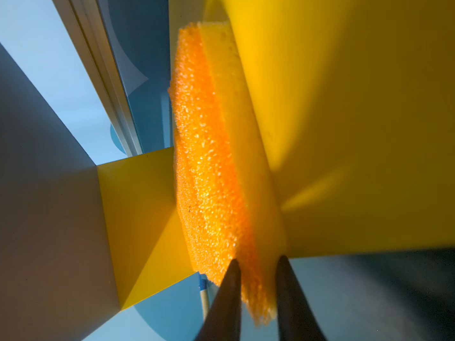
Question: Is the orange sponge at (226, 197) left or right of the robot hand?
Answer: left

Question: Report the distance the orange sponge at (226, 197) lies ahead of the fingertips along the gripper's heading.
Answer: 1.0 centimeters

